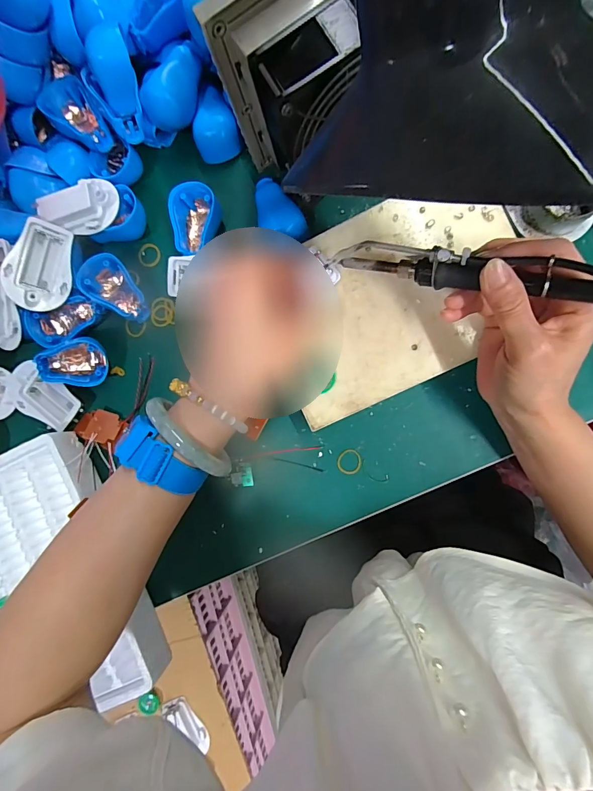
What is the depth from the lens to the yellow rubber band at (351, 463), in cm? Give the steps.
Edges: (349, 448), (349, 476)
Actual size parallel to the image plane: about 2.5 cm
Size in the image = 476 - 448 = 28 px
Focal length: about 390 px
Distance from the camera = focal length * actual size / size in the image = 390 * 2.5 / 28 = 34.8 cm
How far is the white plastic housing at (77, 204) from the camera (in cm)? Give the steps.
Edges: (39, 218), (114, 185)
Actual size parallel to the image plane: about 7.7 cm
Size in the image = sqrt((114 - 39)^2 + (218 - 185)^2) = 82 px
Distance from the camera = focal length * actual size / size in the image = 390 * 7.7 / 82 = 36.6 cm
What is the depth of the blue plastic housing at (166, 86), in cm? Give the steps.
Edges: (182, 42), (170, 132)
Actual size parallel to the image plane: about 8.3 cm
Size in the image = sqrt((182 - 170)^2 + (132 - 42)^2) = 91 px
Distance from the camera = focal length * actual size / size in the image = 390 * 8.3 / 91 = 35.6 cm
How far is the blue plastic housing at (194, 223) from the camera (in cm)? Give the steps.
Edges: (192, 181), (192, 255)
Actual size parallel to the image plane: about 7.1 cm
Size in the image = 255 - 181 = 74 px
Distance from the camera = focal length * actual size / size in the image = 390 * 7.1 / 74 = 37.4 cm
